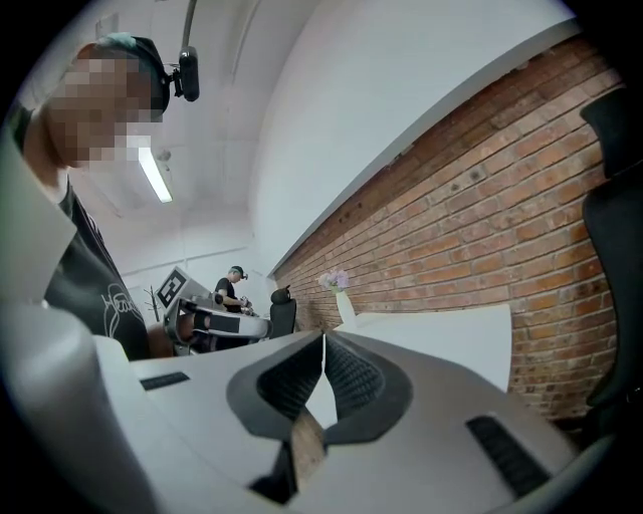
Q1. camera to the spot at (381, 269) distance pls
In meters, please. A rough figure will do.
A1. about 0.8 m

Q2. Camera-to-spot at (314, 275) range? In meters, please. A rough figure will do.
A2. about 1.5 m

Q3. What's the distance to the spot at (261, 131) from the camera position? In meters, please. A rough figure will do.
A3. about 1.6 m

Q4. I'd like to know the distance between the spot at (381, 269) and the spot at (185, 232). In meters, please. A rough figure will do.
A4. about 3.4 m

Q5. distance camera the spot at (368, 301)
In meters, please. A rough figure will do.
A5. about 0.9 m

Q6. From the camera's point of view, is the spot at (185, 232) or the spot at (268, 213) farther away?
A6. the spot at (185, 232)

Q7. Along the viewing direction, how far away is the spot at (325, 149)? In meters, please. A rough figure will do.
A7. about 0.7 m

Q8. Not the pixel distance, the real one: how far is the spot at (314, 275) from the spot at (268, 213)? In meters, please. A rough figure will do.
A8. about 1.0 m

